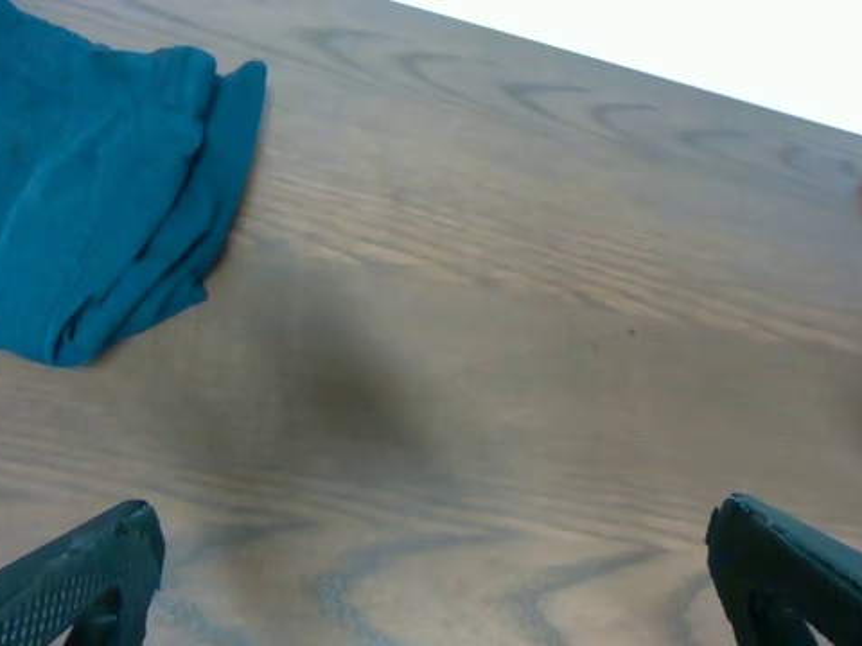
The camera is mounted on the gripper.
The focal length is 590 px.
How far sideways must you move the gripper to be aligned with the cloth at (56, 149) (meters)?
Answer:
left 0.238 m
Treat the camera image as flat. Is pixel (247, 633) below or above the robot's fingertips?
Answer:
below
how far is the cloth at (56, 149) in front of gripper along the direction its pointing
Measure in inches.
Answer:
11.9 in
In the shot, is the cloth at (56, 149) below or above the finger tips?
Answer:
above
